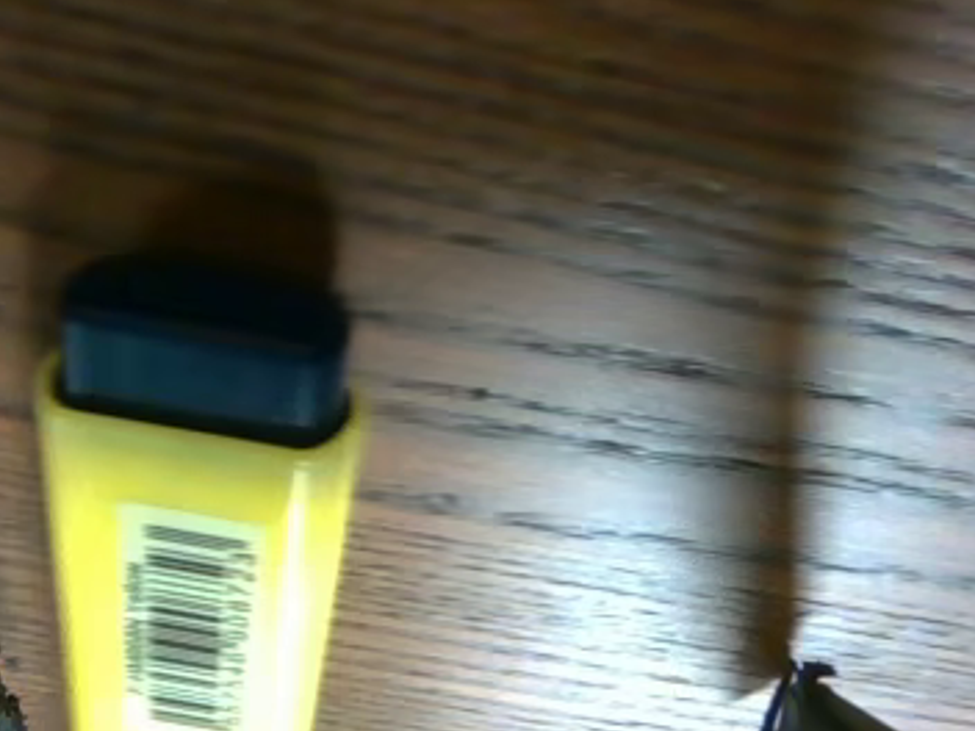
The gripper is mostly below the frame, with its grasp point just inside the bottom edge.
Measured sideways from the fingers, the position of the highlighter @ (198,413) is 1.5 centimetres to the left.
